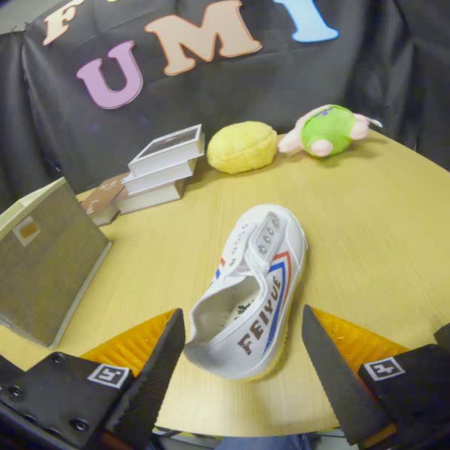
Is `depth(the shoe) - depth(the yellow plush)` negative or positive? Negative
If you swept your eyes up from the bottom edge of the picture, which of the yellow plush or the shoe would you come to first? The shoe
